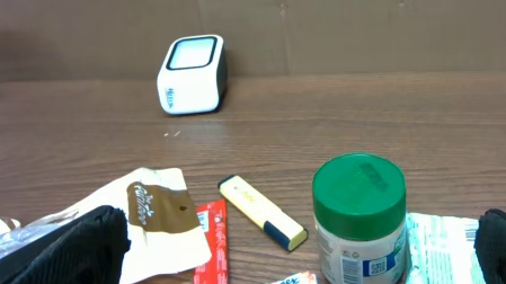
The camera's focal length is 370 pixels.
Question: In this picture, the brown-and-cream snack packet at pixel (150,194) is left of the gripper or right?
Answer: left

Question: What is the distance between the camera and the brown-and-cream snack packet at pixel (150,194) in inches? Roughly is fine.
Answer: 14

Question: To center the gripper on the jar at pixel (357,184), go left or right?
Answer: right

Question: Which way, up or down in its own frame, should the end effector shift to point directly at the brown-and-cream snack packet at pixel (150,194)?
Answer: down

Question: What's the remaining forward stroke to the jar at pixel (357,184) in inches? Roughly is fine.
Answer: 5

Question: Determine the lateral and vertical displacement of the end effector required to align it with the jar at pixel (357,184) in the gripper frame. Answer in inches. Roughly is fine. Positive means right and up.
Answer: 1, -4

